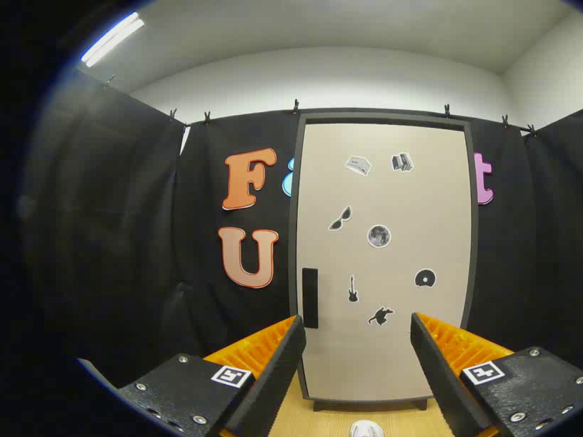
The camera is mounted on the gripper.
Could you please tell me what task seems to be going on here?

A gripper seems to be approaching a pale door, perhaps to open it.

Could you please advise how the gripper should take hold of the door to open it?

Grip the dark handle and pull gently.

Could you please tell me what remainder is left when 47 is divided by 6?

The remainder is 5, since 6 times 7 is 42.

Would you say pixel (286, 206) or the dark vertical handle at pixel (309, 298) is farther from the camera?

Pixel (286, 206)

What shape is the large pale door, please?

A tall rectangle.

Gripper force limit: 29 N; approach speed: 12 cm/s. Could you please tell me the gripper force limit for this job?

29 N

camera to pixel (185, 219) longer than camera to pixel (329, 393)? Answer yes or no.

Yes

